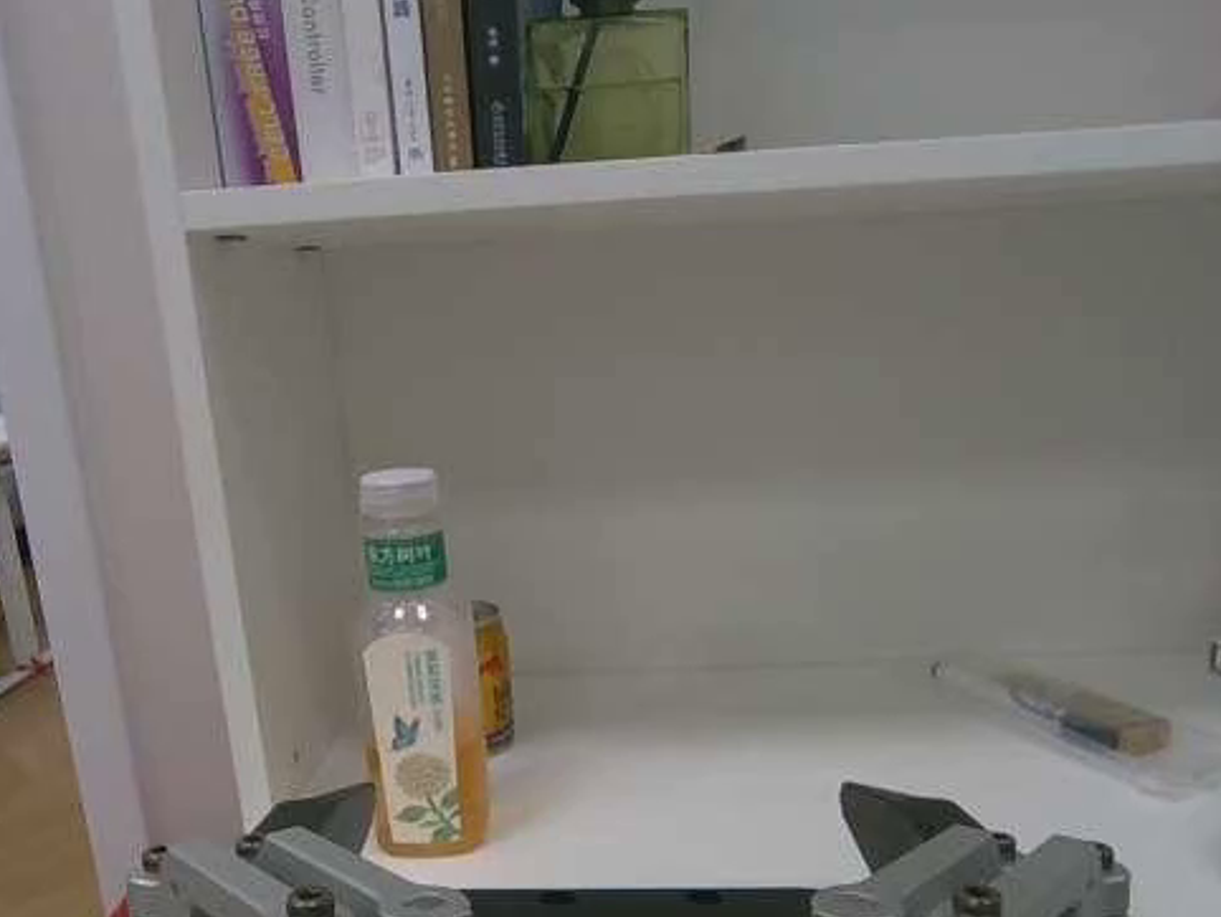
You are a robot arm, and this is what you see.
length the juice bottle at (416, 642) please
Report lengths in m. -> Estimated 0.202 m.
